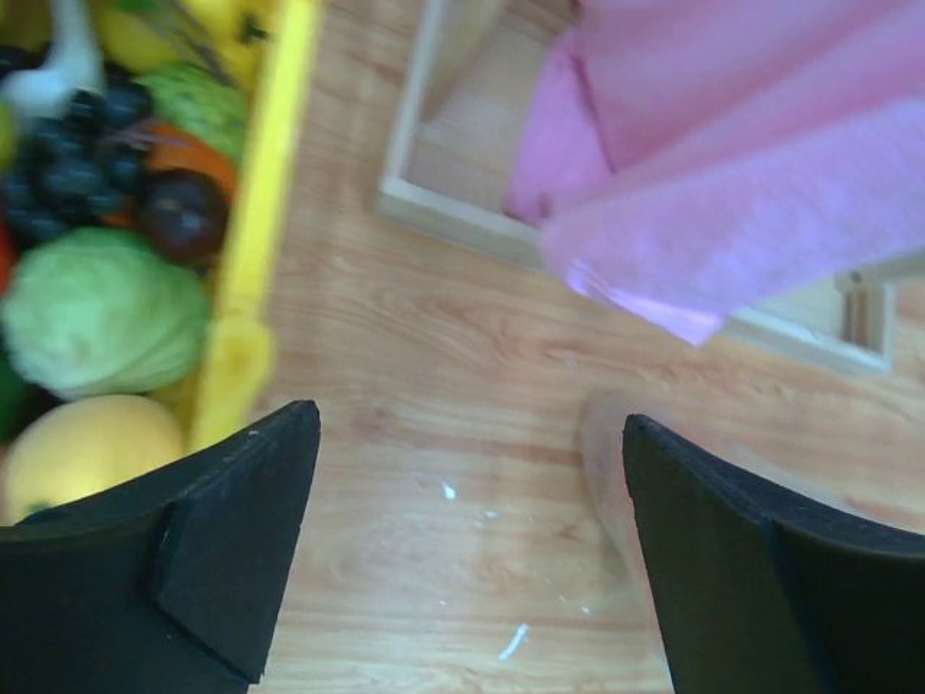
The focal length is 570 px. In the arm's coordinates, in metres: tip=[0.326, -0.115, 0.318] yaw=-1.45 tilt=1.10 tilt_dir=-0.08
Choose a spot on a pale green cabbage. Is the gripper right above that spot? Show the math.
Pale green cabbage: at (101, 318)
Spot straight below the gripper: (325, 443)
Offset right in the picture: about -0.129 m
Offset up in the picture: about 0.055 m
Picture right, in the arm's axes = (cos(yaw), sin(yaw)) = (cos(-1.45), sin(-1.45)) = (0.121, -0.993)
Picture up, in the arm's axes = (-sin(yaw), cos(yaw)) = (0.993, 0.121)
Move = offset right * picture right + offset up * picture up = -0.129 * (0.121, -0.993) + 0.055 * (0.993, 0.121) = (0.039, 0.135) m
New position = tip + move = (0.326, -0.115) + (0.039, 0.135) = (0.365, 0.020) m
Distance to move = sqrt(0.039^2 + 0.135^2) = 0.141 m
Lined up (within 0.02 m)? 0.141 >= 0.02, so no
